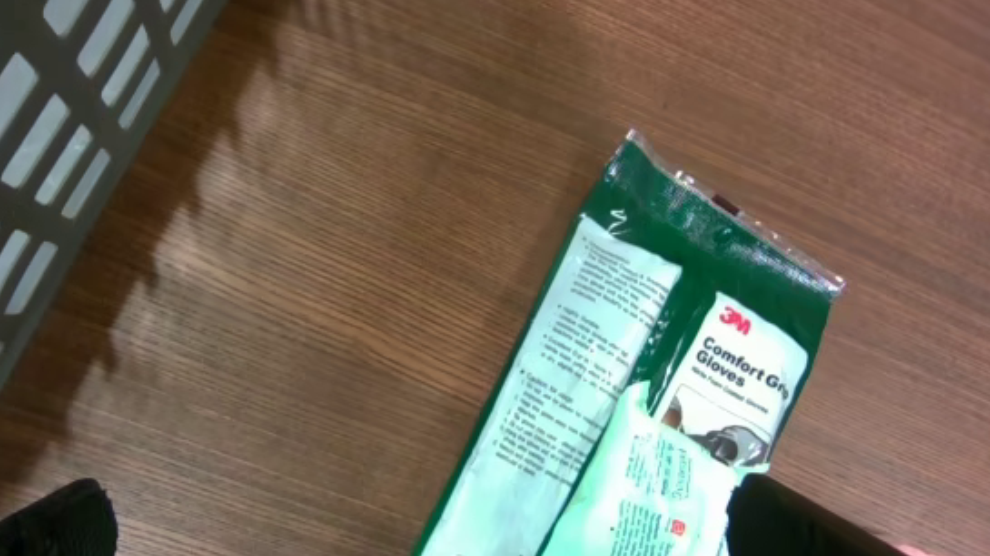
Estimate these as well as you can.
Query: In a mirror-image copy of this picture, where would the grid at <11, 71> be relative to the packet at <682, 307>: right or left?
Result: right
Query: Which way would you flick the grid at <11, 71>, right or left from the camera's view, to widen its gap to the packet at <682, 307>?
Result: left
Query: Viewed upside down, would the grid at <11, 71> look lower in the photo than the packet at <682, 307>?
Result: yes
